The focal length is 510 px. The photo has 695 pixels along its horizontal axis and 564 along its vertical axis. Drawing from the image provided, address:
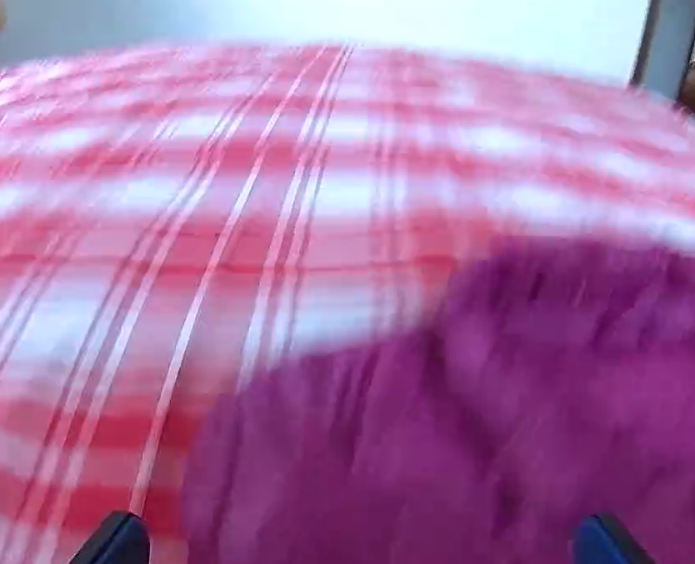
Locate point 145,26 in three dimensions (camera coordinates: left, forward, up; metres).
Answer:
(0.757, 1.680, 1.004)

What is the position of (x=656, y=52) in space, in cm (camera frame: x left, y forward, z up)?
(-227.3, 309.7, 184.9)

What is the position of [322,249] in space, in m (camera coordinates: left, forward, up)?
(0.017, 0.335, 0.021)

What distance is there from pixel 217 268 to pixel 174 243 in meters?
0.046

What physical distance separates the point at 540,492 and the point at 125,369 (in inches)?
7.85

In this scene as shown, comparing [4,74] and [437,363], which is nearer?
[437,363]

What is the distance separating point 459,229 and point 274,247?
13.3 centimetres

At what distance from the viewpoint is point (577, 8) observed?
170.4cm

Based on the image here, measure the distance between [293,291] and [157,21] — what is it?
184.6 cm

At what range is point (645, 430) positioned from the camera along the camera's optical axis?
0.201m

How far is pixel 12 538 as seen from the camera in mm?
157

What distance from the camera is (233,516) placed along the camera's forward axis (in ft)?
0.522

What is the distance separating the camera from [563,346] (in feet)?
0.798

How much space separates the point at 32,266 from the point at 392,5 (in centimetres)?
179.4

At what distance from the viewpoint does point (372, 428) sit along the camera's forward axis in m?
0.188

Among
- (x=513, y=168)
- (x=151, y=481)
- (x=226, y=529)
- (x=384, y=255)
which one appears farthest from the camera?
(x=513, y=168)

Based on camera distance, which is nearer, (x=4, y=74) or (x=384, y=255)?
(x=384, y=255)

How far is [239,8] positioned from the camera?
66.72 inches

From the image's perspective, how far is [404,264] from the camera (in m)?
0.325

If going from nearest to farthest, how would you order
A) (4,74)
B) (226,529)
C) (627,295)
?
(226,529) → (627,295) → (4,74)

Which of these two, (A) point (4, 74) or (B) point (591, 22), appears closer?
(A) point (4, 74)

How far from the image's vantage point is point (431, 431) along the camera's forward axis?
0.618ft

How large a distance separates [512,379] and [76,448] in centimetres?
18.9
